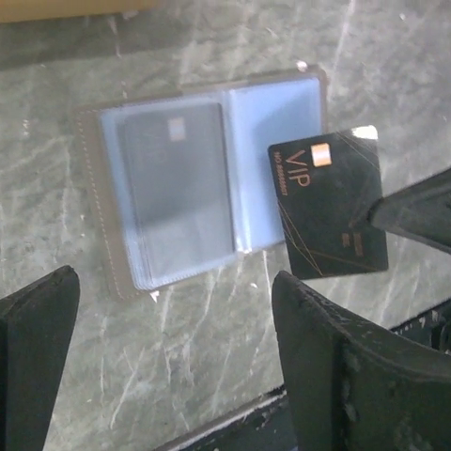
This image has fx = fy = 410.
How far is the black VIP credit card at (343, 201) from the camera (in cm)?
20.9
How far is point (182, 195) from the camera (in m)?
0.23
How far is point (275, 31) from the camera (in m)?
0.23
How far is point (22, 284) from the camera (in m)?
0.20
